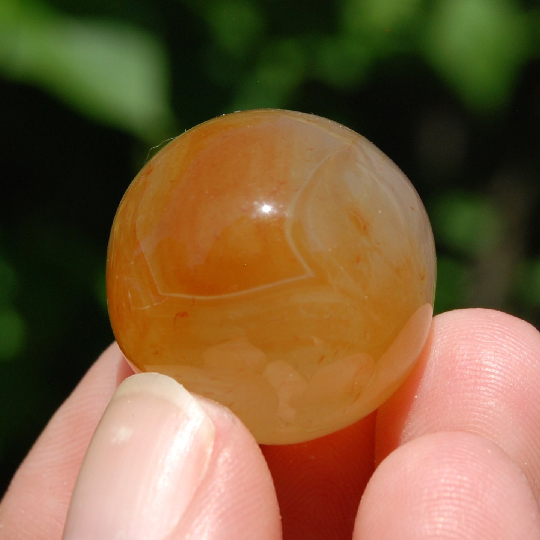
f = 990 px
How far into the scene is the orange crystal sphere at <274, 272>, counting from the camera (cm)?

I'd say 8.3 centimetres.

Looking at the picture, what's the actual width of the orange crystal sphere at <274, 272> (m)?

I'd say 0.029 metres.

